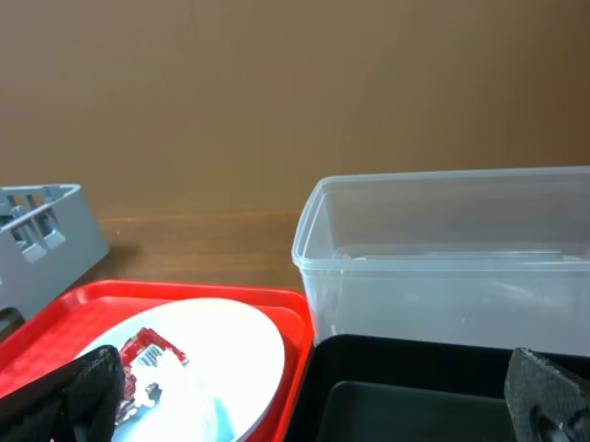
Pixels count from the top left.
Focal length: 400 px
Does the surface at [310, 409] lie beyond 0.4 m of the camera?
no
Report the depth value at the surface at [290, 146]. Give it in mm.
~605 mm
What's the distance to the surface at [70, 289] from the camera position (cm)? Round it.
~50 cm
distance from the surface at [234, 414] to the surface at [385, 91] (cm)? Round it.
~44 cm
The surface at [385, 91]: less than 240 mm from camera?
no
